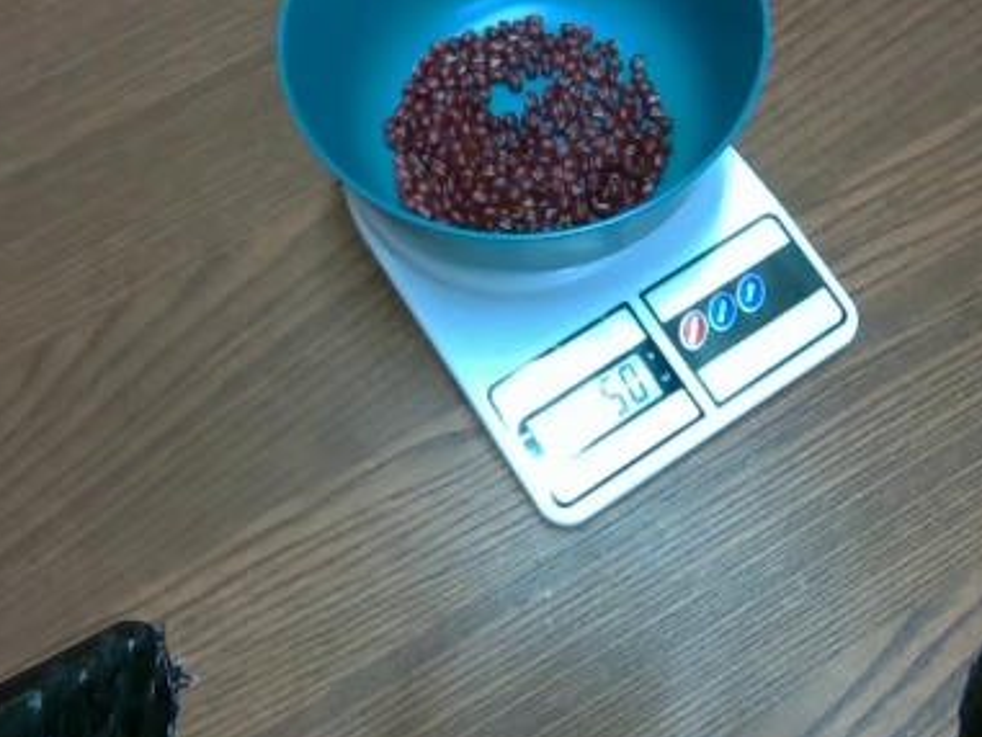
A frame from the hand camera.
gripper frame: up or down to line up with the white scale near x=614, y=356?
down

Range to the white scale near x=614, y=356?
~13.0 inches

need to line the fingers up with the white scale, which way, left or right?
right

